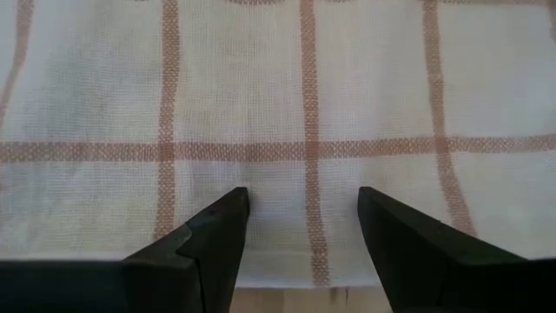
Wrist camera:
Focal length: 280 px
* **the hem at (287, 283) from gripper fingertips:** 1.2 in
